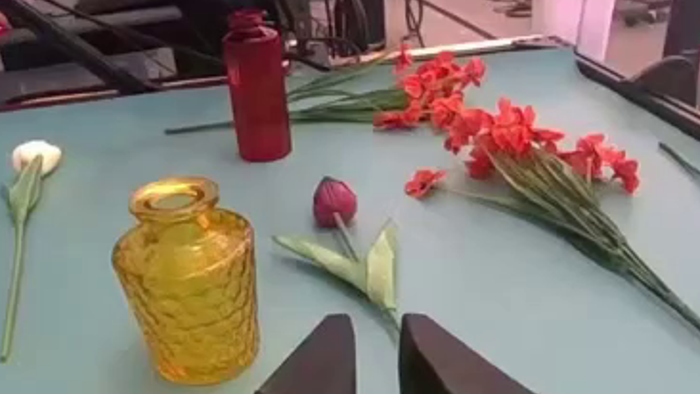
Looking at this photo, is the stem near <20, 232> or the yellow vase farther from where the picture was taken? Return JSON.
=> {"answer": "stem"}
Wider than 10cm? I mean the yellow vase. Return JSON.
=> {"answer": false}
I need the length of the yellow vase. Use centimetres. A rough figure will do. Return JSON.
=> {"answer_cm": 11}
